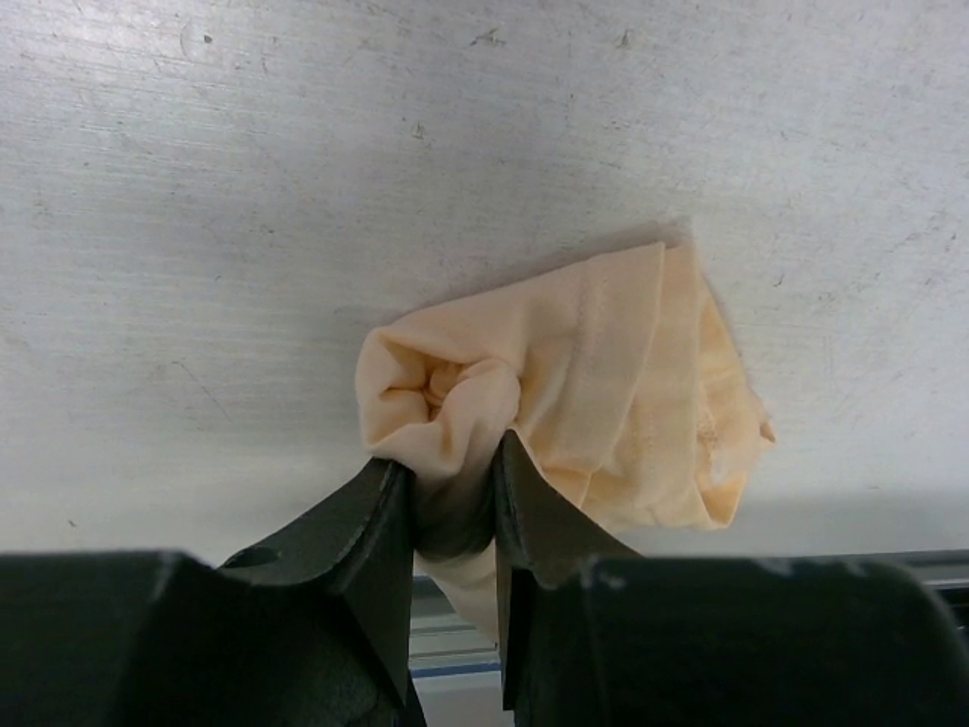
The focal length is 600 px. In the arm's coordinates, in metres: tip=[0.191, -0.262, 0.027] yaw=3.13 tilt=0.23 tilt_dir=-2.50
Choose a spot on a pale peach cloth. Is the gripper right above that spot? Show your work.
Pale peach cloth: pixel (603, 356)
Going straight down, the gripper lands at: (452, 392)
Gap right in the image ~ 0.037 m
Gap up in the image ~ 0.017 m
Image right, in the arm's axes = (cos(yaw), sin(yaw)) = (cos(3.13), sin(3.13)) = (-1.000, 0.012)
Image up, in the arm's axes = (-sin(yaw), cos(yaw)) = (-0.012, -1.000)
Move = gap right * image right + gap up * image up = 0.037 * (-1.000, 0.012) + 0.017 * (-0.012, -1.000) = (-0.037, -0.017) m
New position = tip + move = (0.191, -0.262) + (-0.037, -0.017) = (0.154, -0.279) m
Length of the move = sqrt((-0.037)**2 + (-0.017)**2) = 0.041 m
Lined up (within 0.02 m)? 0.041 >= 0.02, so no
